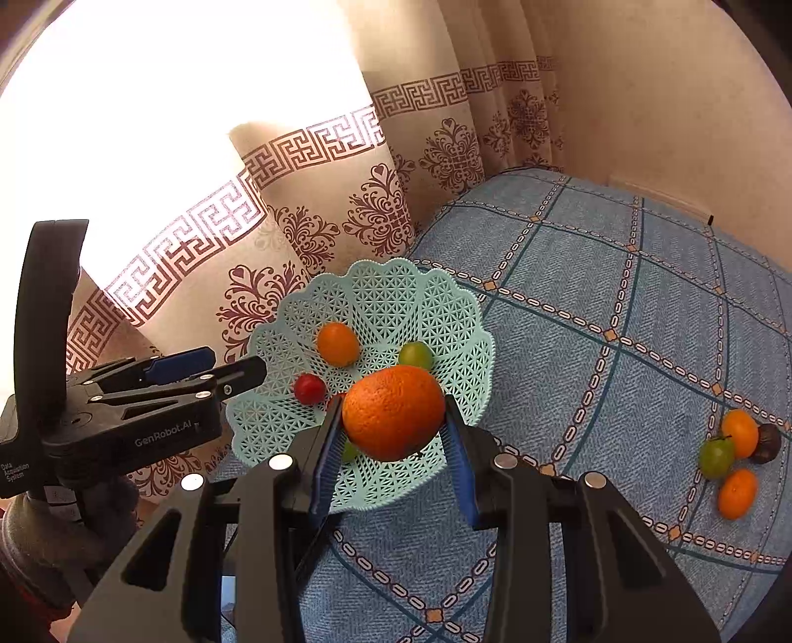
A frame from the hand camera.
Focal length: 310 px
> Give the depth of the blue checked cloth @ (633,322) relative to the camera. Roughly is fine.
roughly 211 mm
> Test: the large orange @ (394,409) width greater than 10 mm?
yep
> Tell me the distance from the viewpoint to the green tomato @ (414,353). Roughly is fine.
roughly 239 mm
> Which is farther out, the pale green lattice basket @ (394,304) or the large orange @ (394,409)?
the pale green lattice basket
